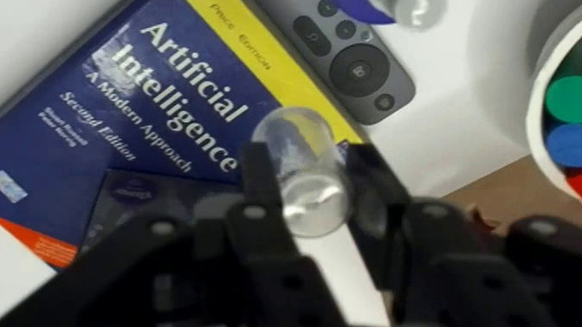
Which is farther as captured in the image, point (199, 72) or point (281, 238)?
point (199, 72)

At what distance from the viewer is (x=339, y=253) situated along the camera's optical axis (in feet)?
1.730

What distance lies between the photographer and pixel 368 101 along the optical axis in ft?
1.451

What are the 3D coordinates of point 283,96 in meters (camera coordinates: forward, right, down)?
(0.390, -0.005, -0.041)

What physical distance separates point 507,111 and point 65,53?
11.96 inches

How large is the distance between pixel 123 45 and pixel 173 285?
27.6cm

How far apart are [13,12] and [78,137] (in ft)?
0.310

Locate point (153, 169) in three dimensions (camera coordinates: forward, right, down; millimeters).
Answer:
(415, -91, 4)

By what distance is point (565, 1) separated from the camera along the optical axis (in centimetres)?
42.3

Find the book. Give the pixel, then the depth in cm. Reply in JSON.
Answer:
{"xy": [151, 79], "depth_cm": 37.8}

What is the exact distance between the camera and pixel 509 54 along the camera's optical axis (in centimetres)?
44.1

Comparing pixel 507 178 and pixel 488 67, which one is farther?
pixel 507 178

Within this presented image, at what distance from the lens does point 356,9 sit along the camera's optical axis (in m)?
0.265

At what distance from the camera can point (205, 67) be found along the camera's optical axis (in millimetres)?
376

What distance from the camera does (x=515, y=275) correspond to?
10.8 cm

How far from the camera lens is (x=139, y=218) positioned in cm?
12.0

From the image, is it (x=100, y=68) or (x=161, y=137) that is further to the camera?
(x=161, y=137)

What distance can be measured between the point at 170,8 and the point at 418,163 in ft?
0.737

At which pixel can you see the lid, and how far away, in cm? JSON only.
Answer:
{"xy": [316, 204], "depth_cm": 16.9}
